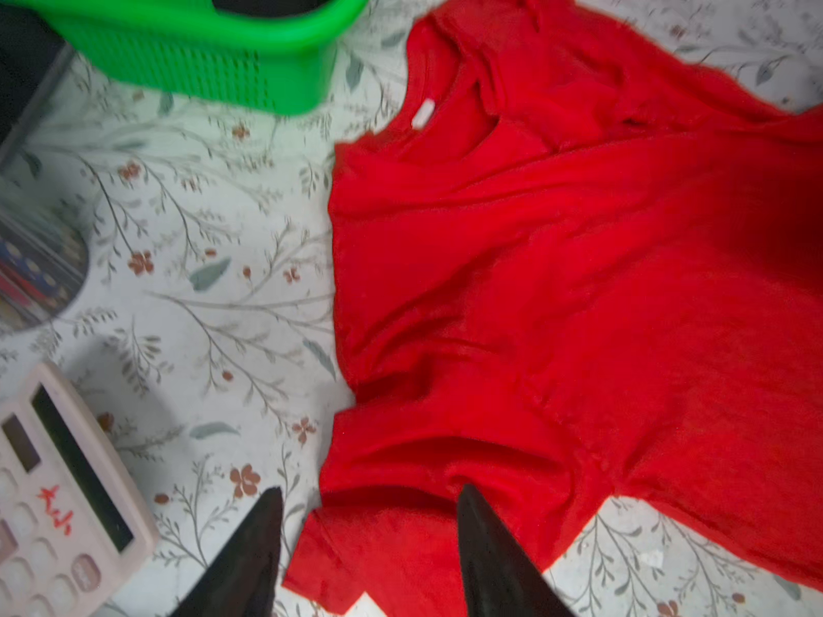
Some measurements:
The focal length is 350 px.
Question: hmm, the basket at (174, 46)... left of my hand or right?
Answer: Left.

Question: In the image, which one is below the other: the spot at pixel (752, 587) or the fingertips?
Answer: The spot at pixel (752, 587).

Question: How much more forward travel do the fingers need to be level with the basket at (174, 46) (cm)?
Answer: 21.8 cm.

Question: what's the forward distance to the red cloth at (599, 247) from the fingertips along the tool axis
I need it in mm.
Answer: 200 mm.

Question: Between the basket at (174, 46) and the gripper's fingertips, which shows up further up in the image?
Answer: The basket at (174, 46).

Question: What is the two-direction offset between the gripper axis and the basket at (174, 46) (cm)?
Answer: 12.5 cm to the left; 13.1 cm up.

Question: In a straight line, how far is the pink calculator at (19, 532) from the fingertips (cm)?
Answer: 21.5 cm.

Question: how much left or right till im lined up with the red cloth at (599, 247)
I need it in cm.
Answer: 18.5 cm to the right.

